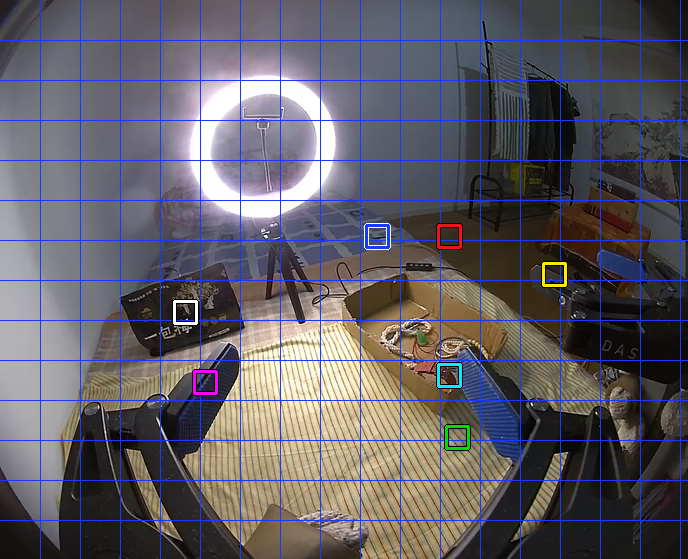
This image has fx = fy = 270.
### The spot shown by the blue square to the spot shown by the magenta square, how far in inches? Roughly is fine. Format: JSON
{"answer_in": 35}

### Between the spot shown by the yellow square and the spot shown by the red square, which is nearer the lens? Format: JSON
{"answer": "spot shown by the yellow square"}

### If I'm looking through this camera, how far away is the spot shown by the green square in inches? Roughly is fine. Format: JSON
{"answer_in": 11}

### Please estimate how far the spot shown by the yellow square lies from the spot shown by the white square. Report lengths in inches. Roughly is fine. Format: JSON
{"answer_in": 22}

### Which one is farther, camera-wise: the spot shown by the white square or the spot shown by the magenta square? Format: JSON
{"answer": "spot shown by the white square"}

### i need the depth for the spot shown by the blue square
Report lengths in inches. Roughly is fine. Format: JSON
{"answer_in": 37}

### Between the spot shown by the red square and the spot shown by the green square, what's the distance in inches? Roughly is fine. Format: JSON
{"answer_in": 64}

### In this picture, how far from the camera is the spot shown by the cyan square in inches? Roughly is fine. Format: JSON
{"answer_in": 13}

